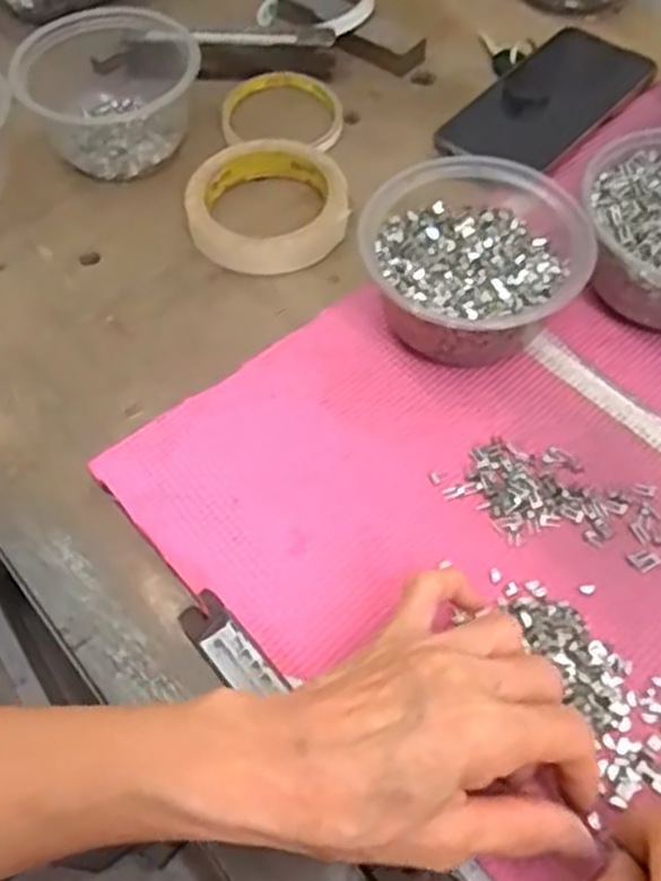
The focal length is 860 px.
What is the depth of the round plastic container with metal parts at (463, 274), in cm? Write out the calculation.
Edges: (358, 252), (597, 252)
Physical span: about 12.8 cm
Apparent span = 597 - 358 = 239 px
Distance from the camera = focal length * physical span / apparent span = 860 * 12.8 / 239 = 46.1 cm
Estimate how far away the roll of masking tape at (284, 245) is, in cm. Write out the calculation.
Edges: (184, 207), (350, 207)
Physical span: about 10.2 cm
Apparent span = 350 - 184 = 166 px
Distance from the camera = focal length * physical span / apparent span = 860 * 10.2 / 166 = 52.8 cm
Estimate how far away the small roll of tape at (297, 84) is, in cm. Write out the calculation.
Edges: (221, 109), (343, 117)
Physical span: about 8.5 cm
Apparent span = sqrt((343 - 221)^2 + (117 - 109)^2) = 122 px
Distance from the camera = focal length * physical span / apparent span = 860 * 8.5 / 122 = 59.9 cm
